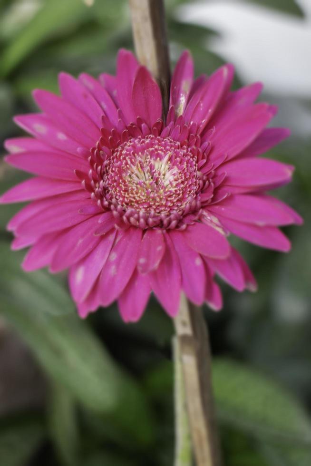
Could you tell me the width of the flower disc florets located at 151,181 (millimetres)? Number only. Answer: 30
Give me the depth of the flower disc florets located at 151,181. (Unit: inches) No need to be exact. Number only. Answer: 10
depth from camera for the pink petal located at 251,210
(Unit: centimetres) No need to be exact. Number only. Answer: 22
